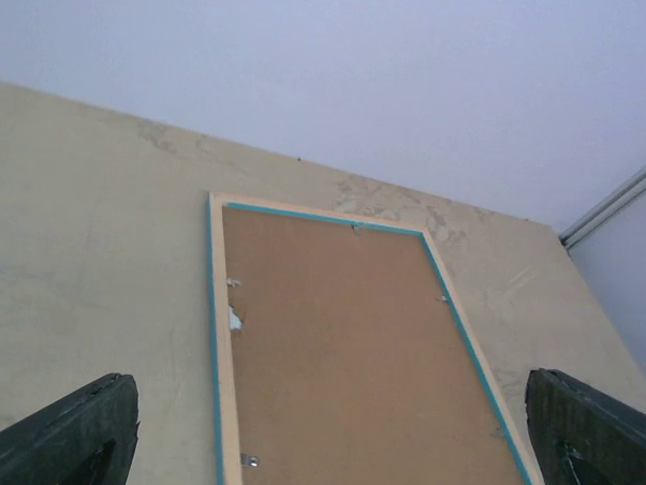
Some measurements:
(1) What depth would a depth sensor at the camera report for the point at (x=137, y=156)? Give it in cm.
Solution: approximately 52.4 centimeters
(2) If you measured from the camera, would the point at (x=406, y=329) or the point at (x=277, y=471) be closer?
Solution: the point at (x=277, y=471)
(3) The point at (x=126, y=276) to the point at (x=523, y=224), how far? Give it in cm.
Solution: approximately 73.7 centimeters
